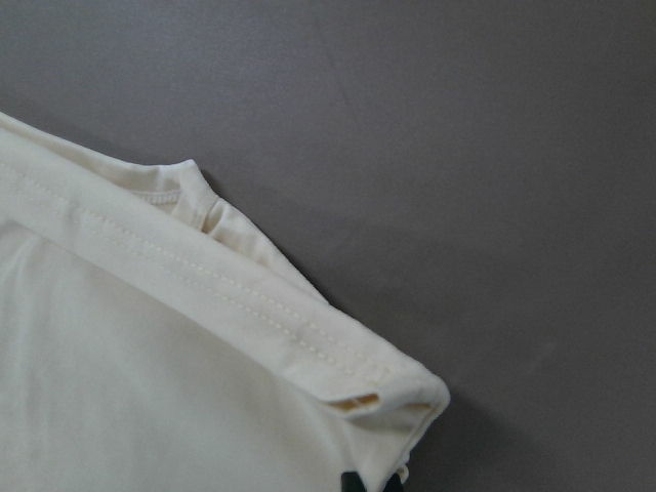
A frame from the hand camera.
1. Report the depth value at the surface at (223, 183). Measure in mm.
197 millimetres.
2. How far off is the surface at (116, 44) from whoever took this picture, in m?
0.211 metres.
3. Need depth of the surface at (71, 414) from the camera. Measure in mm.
204 millimetres.
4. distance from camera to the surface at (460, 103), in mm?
178 millimetres.
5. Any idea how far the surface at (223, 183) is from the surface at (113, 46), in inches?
3.3 inches.
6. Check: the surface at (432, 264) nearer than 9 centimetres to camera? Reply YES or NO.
NO.
